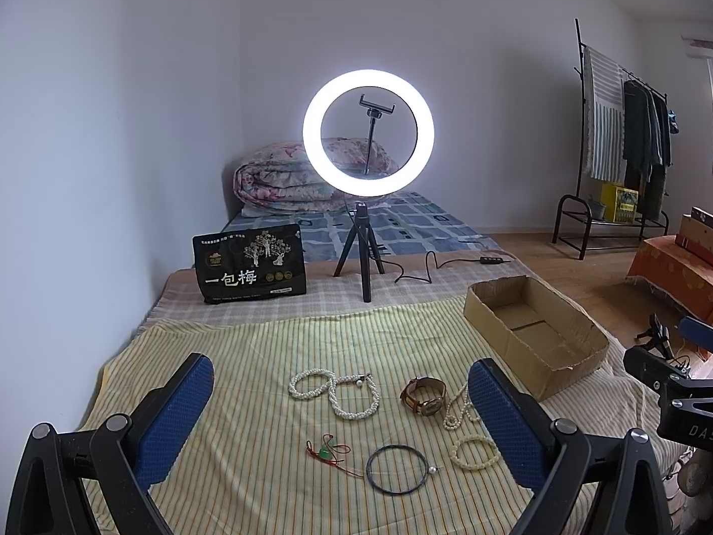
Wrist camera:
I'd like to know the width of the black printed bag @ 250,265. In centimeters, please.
about 14.7 centimeters
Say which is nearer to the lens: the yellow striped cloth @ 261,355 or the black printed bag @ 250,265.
the yellow striped cloth
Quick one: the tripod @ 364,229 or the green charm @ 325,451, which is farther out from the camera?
the tripod
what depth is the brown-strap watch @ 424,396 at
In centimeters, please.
about 39.1 centimeters
